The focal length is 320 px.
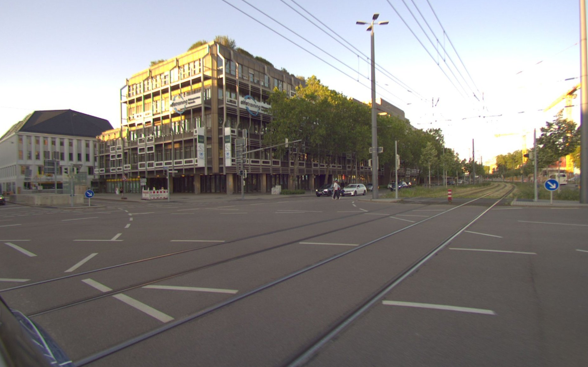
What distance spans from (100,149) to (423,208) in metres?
69.0

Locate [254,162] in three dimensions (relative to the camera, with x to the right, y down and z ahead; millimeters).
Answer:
(-6162, -3248, 49512)

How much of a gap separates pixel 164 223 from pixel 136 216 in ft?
15.9

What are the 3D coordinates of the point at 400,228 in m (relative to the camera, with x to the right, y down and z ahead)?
(3.39, 1.39, 10.08)

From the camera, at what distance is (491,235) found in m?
8.62

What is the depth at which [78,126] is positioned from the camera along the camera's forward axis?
7587cm

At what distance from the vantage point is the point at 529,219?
12.3 m

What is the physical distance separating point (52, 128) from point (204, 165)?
53.1m

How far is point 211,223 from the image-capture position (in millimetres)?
12292

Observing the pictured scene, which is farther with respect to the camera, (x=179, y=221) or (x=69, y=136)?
(x=69, y=136)

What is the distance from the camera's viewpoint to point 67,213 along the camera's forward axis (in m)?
19.8

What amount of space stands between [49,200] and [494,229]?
33431mm

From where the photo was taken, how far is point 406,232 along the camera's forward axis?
9432 millimetres

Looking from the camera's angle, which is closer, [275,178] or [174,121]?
[174,121]

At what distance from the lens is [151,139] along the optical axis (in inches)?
2145

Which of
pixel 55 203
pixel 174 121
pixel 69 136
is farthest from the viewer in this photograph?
pixel 69 136

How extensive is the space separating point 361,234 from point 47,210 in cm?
2427

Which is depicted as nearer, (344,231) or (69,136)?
(344,231)

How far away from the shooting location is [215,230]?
33.8ft

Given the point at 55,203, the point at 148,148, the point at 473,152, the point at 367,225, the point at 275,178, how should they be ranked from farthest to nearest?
1. the point at 473,152
2. the point at 275,178
3. the point at 148,148
4. the point at 55,203
5. the point at 367,225

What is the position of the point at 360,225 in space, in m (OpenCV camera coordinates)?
(2.32, 1.44, 11.11)

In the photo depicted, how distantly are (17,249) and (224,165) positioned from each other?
35415 millimetres

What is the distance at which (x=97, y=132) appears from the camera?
7903 cm
